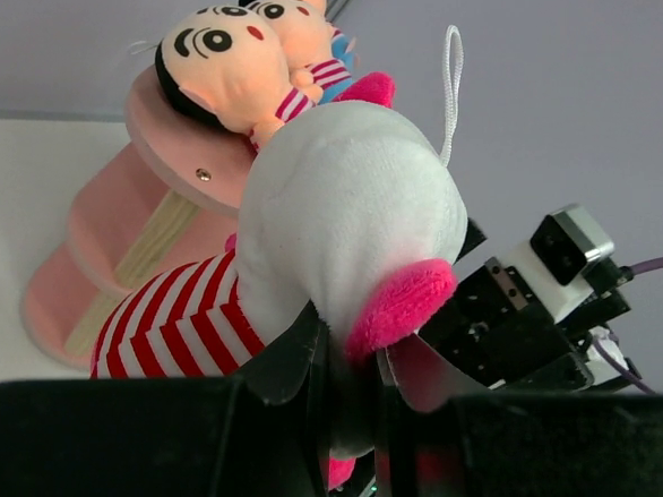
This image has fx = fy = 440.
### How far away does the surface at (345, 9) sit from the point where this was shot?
92.6 centimetres.

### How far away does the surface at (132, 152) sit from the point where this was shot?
55.4 centimetres.

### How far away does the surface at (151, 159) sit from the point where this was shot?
34.8 centimetres.

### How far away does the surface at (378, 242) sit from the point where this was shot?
11.2 centimetres.

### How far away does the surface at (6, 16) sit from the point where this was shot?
58.9 centimetres.

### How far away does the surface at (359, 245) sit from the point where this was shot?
11.1 centimetres.

